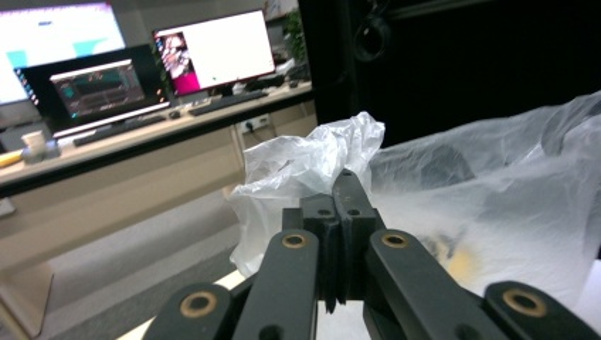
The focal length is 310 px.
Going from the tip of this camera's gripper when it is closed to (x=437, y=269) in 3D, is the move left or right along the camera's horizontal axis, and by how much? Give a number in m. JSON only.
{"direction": "right", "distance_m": 0.018}

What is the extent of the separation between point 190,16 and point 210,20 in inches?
126.43

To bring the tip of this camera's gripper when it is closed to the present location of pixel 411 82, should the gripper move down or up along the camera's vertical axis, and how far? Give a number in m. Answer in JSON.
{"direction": "up", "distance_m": 0.378}

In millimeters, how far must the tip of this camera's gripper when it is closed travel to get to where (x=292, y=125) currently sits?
1777

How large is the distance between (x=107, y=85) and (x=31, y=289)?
3.579ft

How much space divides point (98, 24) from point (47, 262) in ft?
10.54

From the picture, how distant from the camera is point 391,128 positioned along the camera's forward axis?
58.90 inches

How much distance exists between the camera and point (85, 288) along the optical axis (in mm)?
1669

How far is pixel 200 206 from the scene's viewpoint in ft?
7.72

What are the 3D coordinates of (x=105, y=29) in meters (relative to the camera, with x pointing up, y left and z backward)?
(1.773, 2.438, -3.818)

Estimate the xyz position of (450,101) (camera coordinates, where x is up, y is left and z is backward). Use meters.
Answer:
(0.271, -0.586, -1.200)

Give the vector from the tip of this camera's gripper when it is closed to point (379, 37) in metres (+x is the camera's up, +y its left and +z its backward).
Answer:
(0.557, -0.316, -1.153)

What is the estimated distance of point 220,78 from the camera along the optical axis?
182.0 centimetres

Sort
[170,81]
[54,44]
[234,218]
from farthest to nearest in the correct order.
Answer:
[54,44]
[234,218]
[170,81]

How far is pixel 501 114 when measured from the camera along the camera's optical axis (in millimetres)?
1073

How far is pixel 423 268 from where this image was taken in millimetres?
62

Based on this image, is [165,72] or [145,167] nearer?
[145,167]

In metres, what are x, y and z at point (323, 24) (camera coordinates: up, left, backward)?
(0.639, -0.103, -1.345)

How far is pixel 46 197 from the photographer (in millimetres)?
1299

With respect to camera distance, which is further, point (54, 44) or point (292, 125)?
point (54, 44)

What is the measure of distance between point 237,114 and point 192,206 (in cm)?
141.7

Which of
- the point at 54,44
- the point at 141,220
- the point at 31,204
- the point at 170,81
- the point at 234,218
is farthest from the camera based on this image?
the point at 54,44

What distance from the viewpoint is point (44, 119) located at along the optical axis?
1538 millimetres

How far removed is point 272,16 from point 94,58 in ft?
12.05

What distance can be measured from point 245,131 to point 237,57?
457mm

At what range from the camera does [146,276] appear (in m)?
1.68

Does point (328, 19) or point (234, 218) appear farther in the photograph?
point (234, 218)
